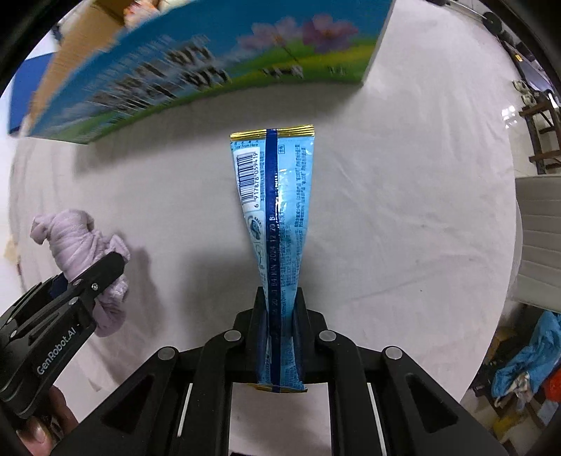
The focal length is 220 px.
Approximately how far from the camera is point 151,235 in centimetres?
18.5

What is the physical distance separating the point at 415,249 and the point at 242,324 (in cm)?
14.1

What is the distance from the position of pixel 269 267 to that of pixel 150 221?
15.4 centimetres

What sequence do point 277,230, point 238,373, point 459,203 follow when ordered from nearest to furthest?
point 238,373
point 277,230
point 459,203

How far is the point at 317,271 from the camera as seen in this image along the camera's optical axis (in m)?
0.161

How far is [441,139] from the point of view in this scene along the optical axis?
0.458 ft

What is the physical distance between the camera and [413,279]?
0.499ft

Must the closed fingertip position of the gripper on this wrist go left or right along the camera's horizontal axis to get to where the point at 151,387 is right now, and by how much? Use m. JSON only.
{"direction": "left", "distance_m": 0.045}

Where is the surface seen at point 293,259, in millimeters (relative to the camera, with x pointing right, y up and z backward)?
(5, -10, -94)

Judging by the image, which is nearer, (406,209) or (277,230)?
(277,230)

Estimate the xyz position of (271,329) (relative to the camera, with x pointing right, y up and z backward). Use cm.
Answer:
(-0.5, -4.5, -9.9)

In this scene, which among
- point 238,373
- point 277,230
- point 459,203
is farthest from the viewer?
point 459,203

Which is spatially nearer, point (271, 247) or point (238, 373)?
point (238, 373)

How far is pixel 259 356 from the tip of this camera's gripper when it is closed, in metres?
0.062

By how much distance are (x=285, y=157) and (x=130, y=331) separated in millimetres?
261

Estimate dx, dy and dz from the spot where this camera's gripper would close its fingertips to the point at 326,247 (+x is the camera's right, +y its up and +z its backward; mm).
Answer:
(31, 29, -29)

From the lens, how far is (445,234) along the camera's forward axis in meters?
0.145

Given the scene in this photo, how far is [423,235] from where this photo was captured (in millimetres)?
148

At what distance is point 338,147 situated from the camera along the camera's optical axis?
153 millimetres

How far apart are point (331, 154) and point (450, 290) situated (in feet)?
0.521

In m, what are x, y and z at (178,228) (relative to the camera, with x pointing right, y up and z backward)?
(-0.093, 0.008, -0.179)

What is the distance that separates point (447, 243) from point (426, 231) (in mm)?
26

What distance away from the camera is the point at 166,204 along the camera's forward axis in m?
0.181

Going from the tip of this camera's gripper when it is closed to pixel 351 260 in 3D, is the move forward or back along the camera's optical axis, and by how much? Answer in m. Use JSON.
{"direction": "forward", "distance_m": 0.028}

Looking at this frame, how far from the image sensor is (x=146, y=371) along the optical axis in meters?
0.052

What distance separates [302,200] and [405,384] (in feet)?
0.258

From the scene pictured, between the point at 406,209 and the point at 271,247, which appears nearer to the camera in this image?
the point at 271,247
